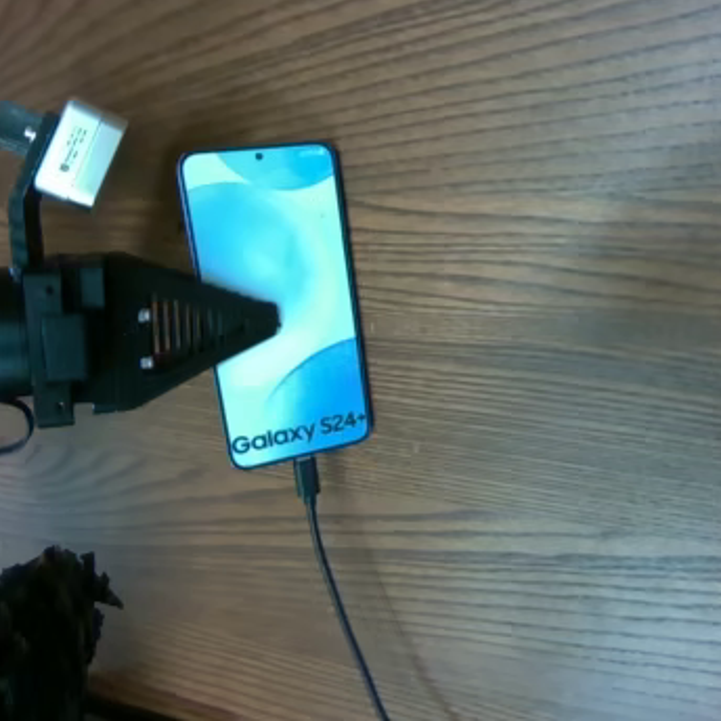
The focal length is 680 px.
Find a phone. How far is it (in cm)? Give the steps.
Pixel: (265, 206)
Endpoints: (254, 148), (305, 454)
Span in pixels = √((305 − 254)² + (454 − 148)²) = 310 px
True span ≈ 15.6 cm
Depth = focal length × true span ÷ span in pixels = 680 × 15.6 ÷ 310 = 34.2 cm
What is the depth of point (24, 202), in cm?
26.7
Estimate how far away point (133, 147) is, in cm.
39.0
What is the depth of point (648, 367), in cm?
31.3
